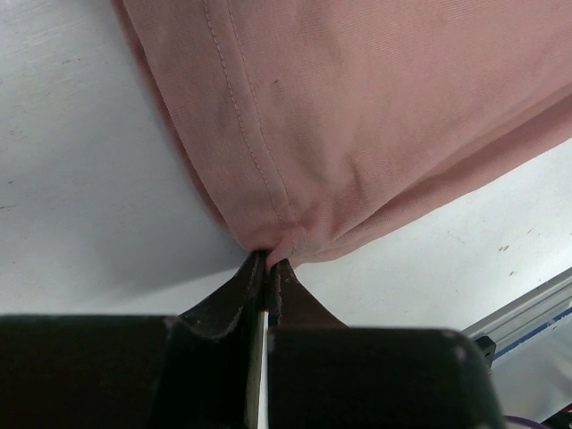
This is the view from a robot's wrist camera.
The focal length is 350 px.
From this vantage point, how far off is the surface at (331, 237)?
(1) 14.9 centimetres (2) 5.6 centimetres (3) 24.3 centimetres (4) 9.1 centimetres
1
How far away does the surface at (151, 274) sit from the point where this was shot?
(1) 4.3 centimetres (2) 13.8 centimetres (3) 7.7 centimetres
2
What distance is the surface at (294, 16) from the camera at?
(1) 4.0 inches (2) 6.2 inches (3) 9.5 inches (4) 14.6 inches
1
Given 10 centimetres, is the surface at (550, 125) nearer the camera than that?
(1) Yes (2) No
2
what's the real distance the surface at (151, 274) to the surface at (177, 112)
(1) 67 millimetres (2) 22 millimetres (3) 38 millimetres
1
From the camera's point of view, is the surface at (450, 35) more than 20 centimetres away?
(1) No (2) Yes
1
